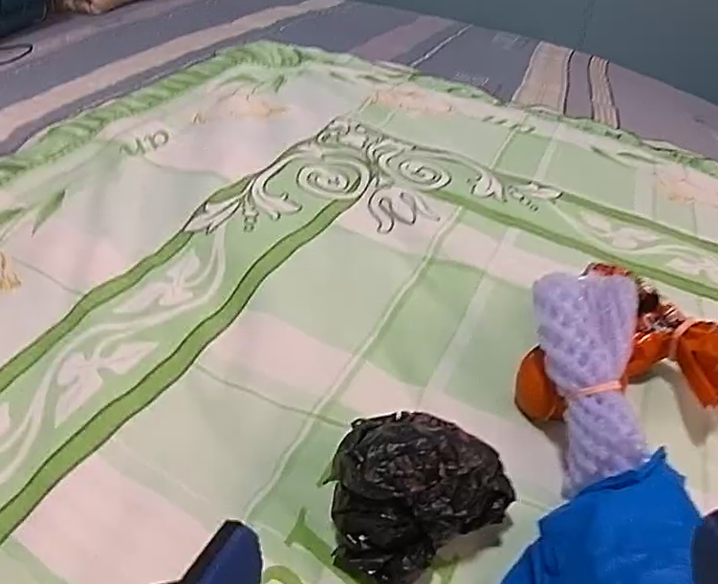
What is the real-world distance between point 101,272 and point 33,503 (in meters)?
0.189

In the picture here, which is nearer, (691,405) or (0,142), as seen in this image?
(691,405)

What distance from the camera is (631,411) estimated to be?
0.257 meters

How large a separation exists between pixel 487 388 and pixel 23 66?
3.485 feet

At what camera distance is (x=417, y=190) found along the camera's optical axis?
510mm

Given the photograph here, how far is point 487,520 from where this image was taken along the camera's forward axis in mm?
227

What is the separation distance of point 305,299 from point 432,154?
0.277 m

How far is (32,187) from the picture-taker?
468 millimetres

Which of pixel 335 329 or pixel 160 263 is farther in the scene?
pixel 160 263

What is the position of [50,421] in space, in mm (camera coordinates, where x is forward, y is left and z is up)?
(269, 163, -60)

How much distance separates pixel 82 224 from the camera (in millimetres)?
426

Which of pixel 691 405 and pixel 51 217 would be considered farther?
pixel 51 217

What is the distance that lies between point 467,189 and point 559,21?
48.54 inches

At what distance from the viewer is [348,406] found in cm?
30.5

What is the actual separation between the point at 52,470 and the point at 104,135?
15.97 inches

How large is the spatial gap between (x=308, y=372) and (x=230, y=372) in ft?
0.144

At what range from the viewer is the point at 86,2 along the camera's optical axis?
1.286 meters

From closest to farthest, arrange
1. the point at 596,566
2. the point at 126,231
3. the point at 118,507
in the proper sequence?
the point at 596,566 < the point at 118,507 < the point at 126,231

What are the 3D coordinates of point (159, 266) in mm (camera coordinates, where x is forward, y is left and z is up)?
(394, 140, 20)

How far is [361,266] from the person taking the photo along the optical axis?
414 millimetres

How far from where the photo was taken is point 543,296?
0.310m

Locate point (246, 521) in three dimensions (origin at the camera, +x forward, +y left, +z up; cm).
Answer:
(24.3, 5.3, -9.9)

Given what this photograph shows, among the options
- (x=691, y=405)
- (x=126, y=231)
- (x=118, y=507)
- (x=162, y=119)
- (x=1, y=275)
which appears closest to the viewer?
(x=118, y=507)
